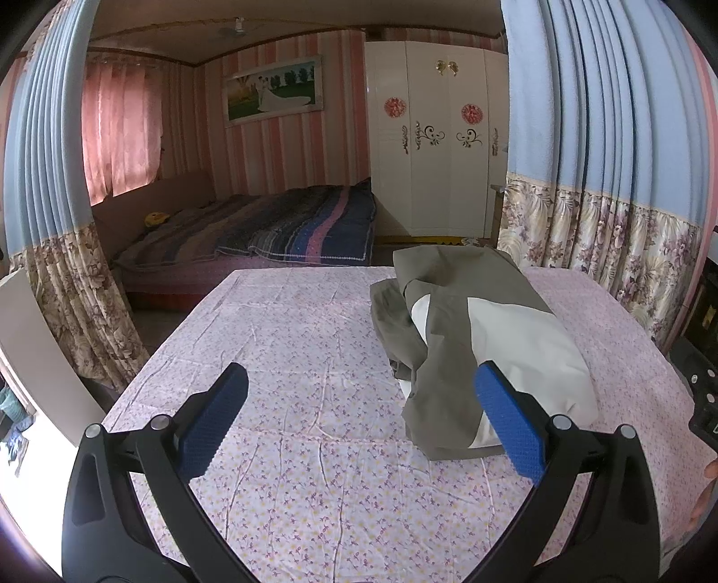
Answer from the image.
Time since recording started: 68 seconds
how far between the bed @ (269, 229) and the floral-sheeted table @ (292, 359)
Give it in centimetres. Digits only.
144.5

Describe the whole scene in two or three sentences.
A dark gripper with blue pads on its fingers reaches over a wide surface covered in a pale floral sheet, where a folded garment is lying. Behind it, long curtains are drawn to the sides, opening onto a room with a bed, a tall wardrobe and striped walls. A framed picture hangs above the bed.

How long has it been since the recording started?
68 seconds

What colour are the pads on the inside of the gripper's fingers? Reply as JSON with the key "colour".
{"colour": "blue"}

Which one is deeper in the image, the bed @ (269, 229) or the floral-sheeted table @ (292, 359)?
bed

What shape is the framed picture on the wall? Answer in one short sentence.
The framed picture is rectangular.

